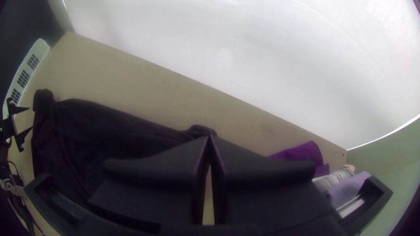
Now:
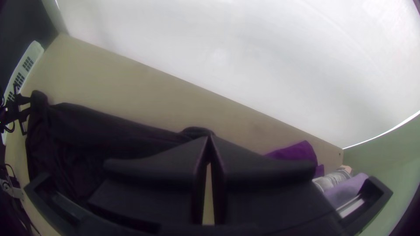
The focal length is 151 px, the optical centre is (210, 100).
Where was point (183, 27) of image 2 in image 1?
[191, 26]
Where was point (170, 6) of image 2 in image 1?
[179, 5]
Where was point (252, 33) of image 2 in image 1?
[261, 34]
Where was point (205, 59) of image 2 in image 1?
[213, 58]
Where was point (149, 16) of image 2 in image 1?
[157, 15]
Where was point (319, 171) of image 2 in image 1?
[324, 169]
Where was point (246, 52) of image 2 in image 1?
[254, 52]
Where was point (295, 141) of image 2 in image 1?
[302, 141]
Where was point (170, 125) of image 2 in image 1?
[179, 123]
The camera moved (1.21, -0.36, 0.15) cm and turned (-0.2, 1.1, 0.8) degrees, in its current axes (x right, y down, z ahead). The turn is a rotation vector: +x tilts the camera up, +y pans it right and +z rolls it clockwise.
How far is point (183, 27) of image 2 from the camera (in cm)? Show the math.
In image 1: (191, 26)
Lens distortion: too large to triangulate
Depth by eye ≈ 34.6 cm
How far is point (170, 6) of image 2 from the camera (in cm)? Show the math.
In image 1: (179, 5)
Lens distortion: too large to triangulate
Depth by eye ≈ 29.8 cm
